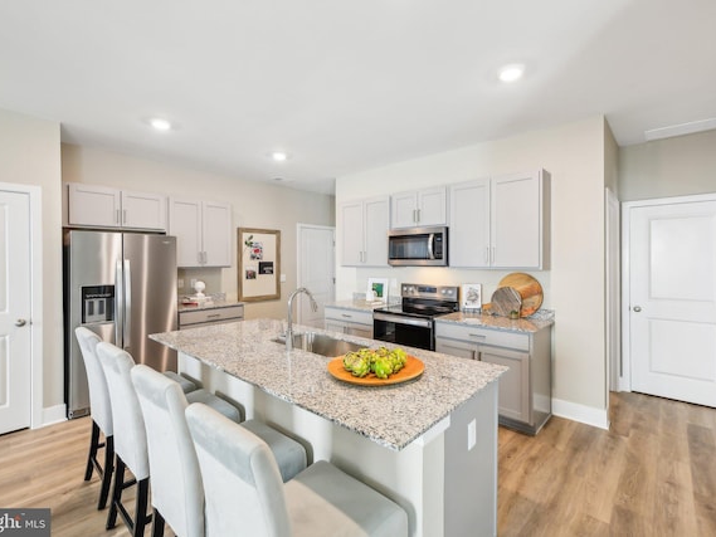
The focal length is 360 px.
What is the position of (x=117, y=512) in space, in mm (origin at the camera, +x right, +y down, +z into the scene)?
(-1302, 1325, 1979)

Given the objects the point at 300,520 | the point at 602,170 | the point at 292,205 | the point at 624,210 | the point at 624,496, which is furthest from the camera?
the point at 292,205

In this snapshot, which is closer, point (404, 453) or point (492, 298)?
point (404, 453)

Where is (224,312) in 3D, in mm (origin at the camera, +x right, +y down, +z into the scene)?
(-1623, 537, 4419)

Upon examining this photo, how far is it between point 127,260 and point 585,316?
4.31 meters

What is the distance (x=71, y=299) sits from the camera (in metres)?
3.28

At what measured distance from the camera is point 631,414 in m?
3.24

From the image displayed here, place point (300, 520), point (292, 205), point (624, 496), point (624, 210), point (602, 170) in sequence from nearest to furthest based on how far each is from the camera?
point (300, 520) → point (624, 496) → point (602, 170) → point (624, 210) → point (292, 205)

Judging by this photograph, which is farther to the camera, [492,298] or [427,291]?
[427,291]

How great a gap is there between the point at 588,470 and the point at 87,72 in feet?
13.9

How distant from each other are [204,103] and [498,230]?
2739 mm

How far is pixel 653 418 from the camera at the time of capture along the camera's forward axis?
315cm

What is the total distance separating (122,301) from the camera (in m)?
3.54

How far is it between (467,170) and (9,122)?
4.10m

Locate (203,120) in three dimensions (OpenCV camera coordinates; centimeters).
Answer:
(-135, -130, 316)

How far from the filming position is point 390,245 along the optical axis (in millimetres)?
4156

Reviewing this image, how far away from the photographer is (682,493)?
83.7 inches

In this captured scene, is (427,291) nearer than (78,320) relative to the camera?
No

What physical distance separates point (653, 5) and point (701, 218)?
8.57 feet

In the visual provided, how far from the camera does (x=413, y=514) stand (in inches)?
49.7

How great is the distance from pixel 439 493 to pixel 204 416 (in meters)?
0.88

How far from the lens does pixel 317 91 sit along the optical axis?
2.62m

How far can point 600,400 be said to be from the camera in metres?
2.98
